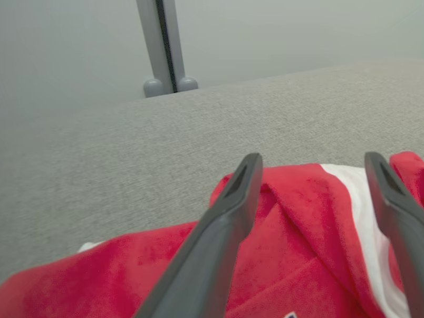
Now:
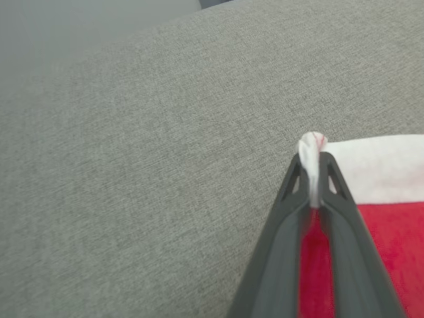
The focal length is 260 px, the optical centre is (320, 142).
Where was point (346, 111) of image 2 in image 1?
[219, 176]
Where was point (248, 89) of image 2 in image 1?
[141, 160]
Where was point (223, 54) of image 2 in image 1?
[131, 133]
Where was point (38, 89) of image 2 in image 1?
out of view
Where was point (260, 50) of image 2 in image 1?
[163, 132]
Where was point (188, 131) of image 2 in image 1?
[77, 190]
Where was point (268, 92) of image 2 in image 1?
[158, 162]
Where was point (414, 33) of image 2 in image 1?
[293, 123]
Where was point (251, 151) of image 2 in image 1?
[127, 206]
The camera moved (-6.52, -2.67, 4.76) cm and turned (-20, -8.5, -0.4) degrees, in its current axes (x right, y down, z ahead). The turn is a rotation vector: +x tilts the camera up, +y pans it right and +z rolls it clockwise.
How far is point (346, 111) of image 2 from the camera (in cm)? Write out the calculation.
In image 1: (219, 176)
Lens distortion: small
Corrected for the turn = (219, 176) rotated by (20, 8.5, 0.4) degrees = (260, 84)
Parallax in x = 260 - 346 = -86 px
Pixels from centre = 260 - 320 = -60 px
Depth = (focal length * move right - pixels from centre * move ahead) / parallax = (260 * (-6.52) - (-60) * 4.76) / (-86) = (-1695.2 - (-285.6)) / (-86) = -1409.6 / (-86) = 16.4 cm
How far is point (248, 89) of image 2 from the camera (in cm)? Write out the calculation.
In image 1: (141, 160)
Lens distortion: small
Corrected for the turn = (141, 160) rotated by (20, 8.5, 0.4) degrees = (188, 68)
Parallax in x = 188 - 248 = -60 px
Pixels from centre = 188 - 320 = -132 px
Depth = (focal length * move right - pixels from centre * move ahead) / parallax = (260 * (-6.52) - (-132) * 4.76) / (-60) = (-1695.2 - (-628.32)) / (-60) = -1066.88 / (-60) = 17.8 cm
